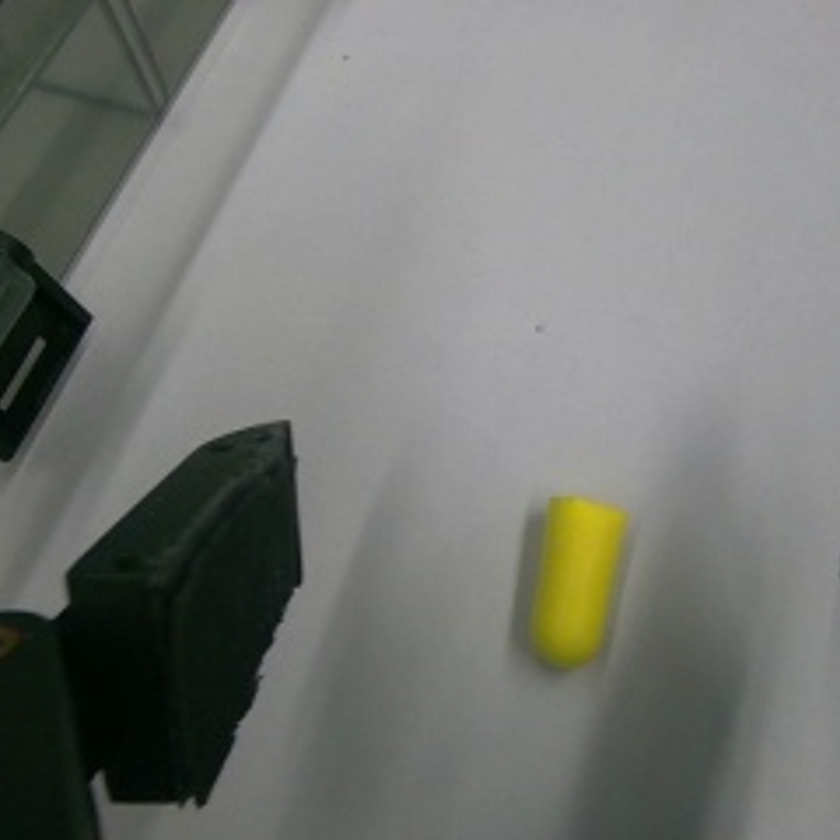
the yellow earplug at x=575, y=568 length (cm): 2.5
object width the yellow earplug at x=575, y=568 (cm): 1.2
